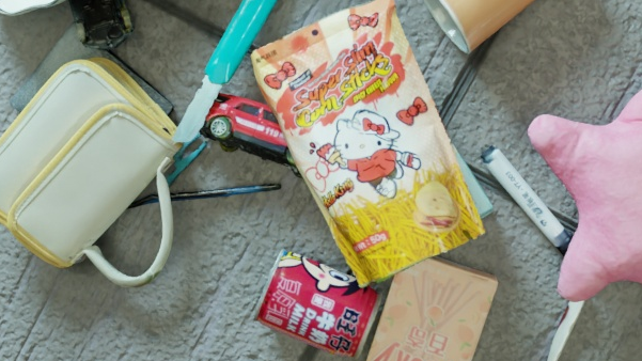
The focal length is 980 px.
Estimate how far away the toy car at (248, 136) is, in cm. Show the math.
Endpoints: (200, 129), (290, 156)
True size: about 7.9 cm
Size in the image = sqrt((290 - 200)^2 + (156 - 129)^2) = 94 px
Depth = focal length * true size / size in the image = 980 * 7.9 / 94 = 82.4 cm
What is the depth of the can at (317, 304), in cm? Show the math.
Endpoints: (268, 282), (369, 327)
True size: about 9.3 cm
Size in the image = sqrt((369 - 268)^2 + (327 - 282)^2) = 111 px
Depth = focal length * true size / size in the image = 980 * 9.3 / 111 = 82.1 cm
